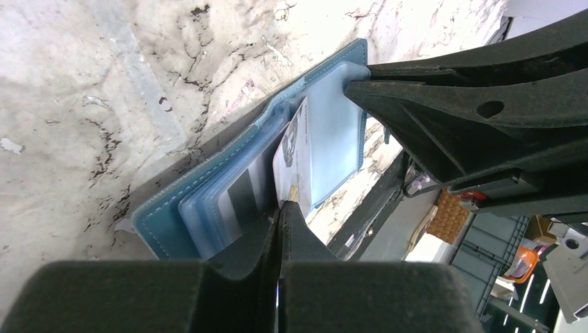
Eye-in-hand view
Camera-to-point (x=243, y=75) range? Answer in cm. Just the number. 12.0
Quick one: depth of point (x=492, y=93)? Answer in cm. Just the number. 11.9
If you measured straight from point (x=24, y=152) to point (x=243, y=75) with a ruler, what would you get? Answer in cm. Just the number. 7.3
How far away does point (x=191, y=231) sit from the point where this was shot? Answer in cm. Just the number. 10.7
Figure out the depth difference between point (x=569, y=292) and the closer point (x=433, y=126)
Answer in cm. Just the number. 51.2
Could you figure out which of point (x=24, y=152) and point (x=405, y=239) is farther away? point (x=405, y=239)
